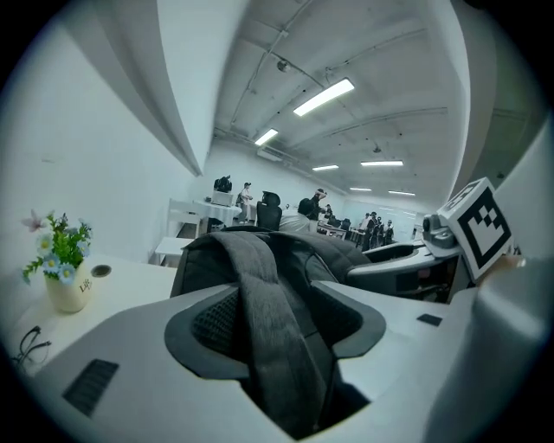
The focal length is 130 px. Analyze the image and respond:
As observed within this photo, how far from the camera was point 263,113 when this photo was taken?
302.2 centimetres

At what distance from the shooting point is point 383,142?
2.87 metres

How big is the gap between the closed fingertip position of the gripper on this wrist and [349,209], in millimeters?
7244

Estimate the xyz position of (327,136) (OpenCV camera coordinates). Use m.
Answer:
(1.595, -2.627, 3.554)

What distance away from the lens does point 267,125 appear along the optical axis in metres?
3.61

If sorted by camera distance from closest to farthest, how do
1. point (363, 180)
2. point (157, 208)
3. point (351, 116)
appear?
point (157, 208)
point (351, 116)
point (363, 180)

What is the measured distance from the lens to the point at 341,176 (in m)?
5.97

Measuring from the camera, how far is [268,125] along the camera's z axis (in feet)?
11.93

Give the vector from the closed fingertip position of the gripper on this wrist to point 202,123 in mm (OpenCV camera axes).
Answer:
(-1107, -1477, 1404)

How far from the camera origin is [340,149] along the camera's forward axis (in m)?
4.16

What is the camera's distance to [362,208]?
5.94m

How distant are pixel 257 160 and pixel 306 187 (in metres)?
2.79

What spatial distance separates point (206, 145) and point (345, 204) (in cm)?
662.1

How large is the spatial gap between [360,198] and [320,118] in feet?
15.72

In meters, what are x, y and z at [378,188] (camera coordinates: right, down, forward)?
(5.246, -1.627, 5.655)

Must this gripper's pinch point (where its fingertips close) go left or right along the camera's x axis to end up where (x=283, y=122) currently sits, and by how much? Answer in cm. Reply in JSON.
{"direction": "right", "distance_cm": 18.8}

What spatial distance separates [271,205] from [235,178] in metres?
4.15

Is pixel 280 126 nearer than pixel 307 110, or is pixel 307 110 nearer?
pixel 307 110

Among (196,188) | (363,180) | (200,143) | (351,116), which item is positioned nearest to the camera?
(200,143)

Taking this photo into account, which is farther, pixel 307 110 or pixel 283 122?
pixel 283 122

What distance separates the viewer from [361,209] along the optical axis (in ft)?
19.55

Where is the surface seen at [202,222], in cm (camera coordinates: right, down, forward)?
(-225.9, 9.6, 369.8)

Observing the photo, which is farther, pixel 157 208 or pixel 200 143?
pixel 200 143

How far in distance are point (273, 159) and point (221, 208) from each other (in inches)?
161.16

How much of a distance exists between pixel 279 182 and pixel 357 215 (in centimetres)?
428.5

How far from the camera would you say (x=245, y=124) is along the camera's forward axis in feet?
12.05
